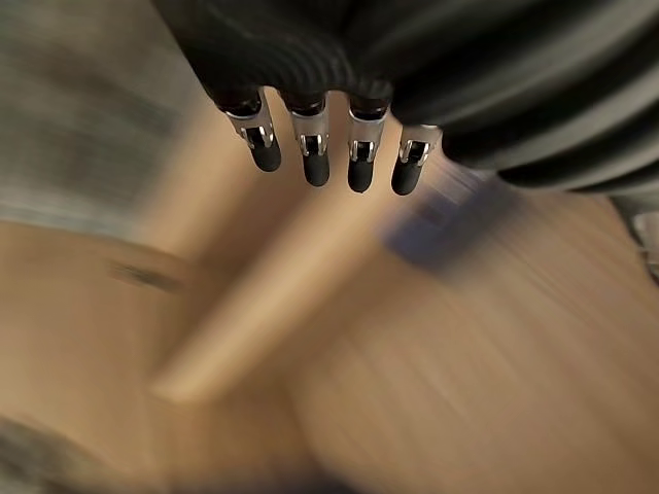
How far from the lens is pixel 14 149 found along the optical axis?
57.5cm

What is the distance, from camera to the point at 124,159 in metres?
0.663

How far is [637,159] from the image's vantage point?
0.214 feet

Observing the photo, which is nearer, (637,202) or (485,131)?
(485,131)

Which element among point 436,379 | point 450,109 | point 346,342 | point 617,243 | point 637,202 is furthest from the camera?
point 346,342

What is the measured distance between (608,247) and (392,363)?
0.385 metres

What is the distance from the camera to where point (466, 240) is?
544 mm

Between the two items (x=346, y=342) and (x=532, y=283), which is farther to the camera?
(x=346, y=342)

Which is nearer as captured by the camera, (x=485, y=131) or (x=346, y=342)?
(x=485, y=131)

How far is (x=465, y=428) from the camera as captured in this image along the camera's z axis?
0.519 m

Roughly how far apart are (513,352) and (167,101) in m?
0.758

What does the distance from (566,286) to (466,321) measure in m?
0.154

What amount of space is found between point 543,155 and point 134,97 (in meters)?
0.727

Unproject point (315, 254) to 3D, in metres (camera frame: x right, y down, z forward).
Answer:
(-0.029, -0.015, 0.456)

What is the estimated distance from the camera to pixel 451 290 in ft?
1.906

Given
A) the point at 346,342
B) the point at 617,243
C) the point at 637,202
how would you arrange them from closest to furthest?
the point at 637,202 < the point at 617,243 < the point at 346,342

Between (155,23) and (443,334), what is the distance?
718 millimetres

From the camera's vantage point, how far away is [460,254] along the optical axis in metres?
0.574

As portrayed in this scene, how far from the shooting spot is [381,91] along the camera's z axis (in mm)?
67

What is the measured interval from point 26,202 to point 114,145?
0.216m

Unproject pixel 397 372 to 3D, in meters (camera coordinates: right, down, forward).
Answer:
(0.117, 0.203, 0.609)

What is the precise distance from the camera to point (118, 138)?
633 mm

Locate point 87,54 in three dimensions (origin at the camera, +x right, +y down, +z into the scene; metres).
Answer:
(-0.406, -0.344, 0.523)
